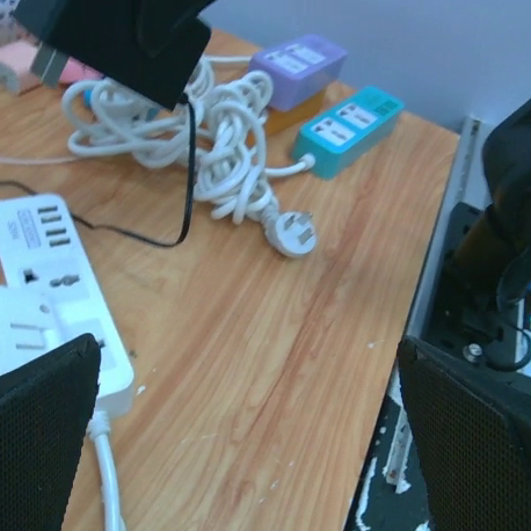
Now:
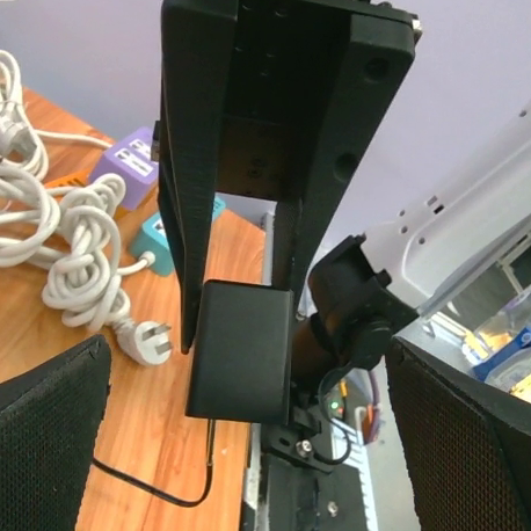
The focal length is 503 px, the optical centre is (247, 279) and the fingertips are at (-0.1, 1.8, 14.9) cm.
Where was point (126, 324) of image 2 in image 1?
[272, 216]
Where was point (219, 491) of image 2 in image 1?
[359, 379]
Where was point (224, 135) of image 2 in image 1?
out of view
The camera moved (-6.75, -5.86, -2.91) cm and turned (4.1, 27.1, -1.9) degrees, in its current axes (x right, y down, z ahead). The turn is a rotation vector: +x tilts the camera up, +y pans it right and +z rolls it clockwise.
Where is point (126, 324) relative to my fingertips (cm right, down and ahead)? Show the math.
Same point in image 1: (272, 216)
Lens distortion: small
Without the rotation = (272, 216) rotated by (-4.1, -27.1, 1.9) degrees = (23, 245)
Parallax in x = 23 − 126 = -103 px
Pixels from centre = 23 − 247 = -224 px
Depth = (focal length × move right − pixels from centre × move ahead) ÷ parallax = (503 × (-6.75) − (-224) × (-2.91)) ÷ (-103) = (-3395.25 − 651.84) ÷ (-103) = -4047.09 ÷ (-103) = 39.3 cm
Right of the camera = (x − centre x) × depth ÷ focal length = (126 − 247) × 39.3 ÷ 503 = -9.5 cm
Down from the camera = (y − centre y) × depth ÷ focal length = (324 − 279) × 39.3 ÷ 503 = 3.5 cm
Offset = (right, down, depth) − fingertips = (-9.5, 3.5, 39.3) − (-0.1, 1.8, 14.9) = (-9.4, 1.7, 24.4) cm
Is that point where the fingertips would close? no
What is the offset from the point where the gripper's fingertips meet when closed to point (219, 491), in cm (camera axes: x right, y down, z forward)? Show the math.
Same point in image 1: (359, 379)
Lens distortion: small
Without the rotation = (359, 379) rotated by (-4.1, -27.1, 1.9) degrees = (112, 419)
Parallax in x = 112 − 219 = -107 px
Pixels from centre = 112 − 247 = -135 px
Depth = (focal length × move right − pixels from centre × move ahead) ÷ parallax = (503 × (-6.75) − (-135) × (-2.91)) ÷ (-107) = (-3395.25 − 392.85) ÷ (-107) = -3788.1 ÷ (-107) = 35.4 cm
Right of the camera = (x − centre x) × depth ÷ focal length = (219 − 247) × 35.4 ÷ 503 = -2.0 cm
Down from the camera = (y − centre y) × depth ÷ focal length = (491 − 279) × 35.4 ÷ 503 = 14.9 cm
Offset = (right, down, depth) − fingertips = (-2.0, 14.9, 35.4) − (-0.1, 1.8, 14.9) = (-1.9, 13.1, 20.5) cm
Is that point where the fingertips would close? no
